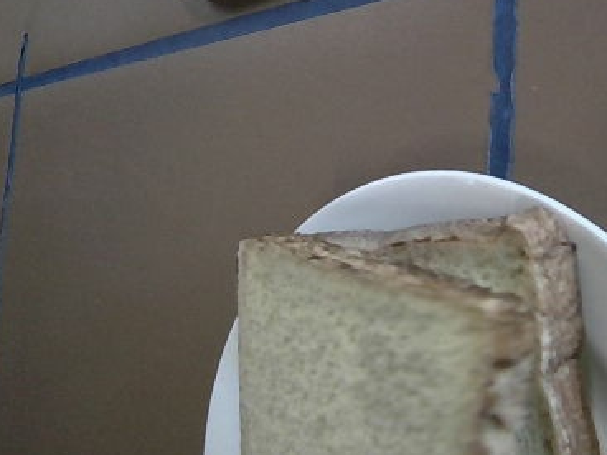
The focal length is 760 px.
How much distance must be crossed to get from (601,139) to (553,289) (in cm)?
6.0

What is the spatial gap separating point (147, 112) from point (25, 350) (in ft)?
0.602

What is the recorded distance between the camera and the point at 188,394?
1.207 ft

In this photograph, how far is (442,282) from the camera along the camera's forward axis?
0.625ft

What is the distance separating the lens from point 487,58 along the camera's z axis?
0.251 m

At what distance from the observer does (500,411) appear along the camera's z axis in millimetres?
179

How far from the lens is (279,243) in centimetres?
23.1

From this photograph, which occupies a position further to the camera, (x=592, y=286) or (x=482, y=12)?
(x=482, y=12)

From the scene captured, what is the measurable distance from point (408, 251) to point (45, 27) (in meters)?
0.398

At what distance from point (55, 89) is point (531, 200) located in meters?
0.385

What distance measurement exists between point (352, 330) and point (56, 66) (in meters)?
0.369

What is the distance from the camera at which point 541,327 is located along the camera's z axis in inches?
7.23

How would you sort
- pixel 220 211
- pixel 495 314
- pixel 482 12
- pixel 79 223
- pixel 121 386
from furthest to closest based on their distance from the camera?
pixel 79 223 > pixel 121 386 > pixel 220 211 > pixel 482 12 > pixel 495 314

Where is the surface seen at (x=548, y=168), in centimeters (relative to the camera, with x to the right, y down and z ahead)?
(7.7, -1.8, 23.2)

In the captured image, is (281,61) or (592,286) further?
(281,61)

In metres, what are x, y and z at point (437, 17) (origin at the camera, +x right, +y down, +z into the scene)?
(0.048, -0.076, 0.268)

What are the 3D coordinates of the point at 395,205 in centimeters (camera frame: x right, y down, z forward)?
(2.8, -0.7, 23.6)

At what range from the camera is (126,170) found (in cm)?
42.8

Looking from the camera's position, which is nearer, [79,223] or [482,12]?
[482,12]

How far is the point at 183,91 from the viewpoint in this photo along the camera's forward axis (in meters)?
0.391

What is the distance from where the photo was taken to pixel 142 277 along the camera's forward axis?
406 mm

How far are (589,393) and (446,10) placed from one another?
0.466ft

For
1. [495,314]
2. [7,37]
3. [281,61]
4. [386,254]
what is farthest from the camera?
[7,37]
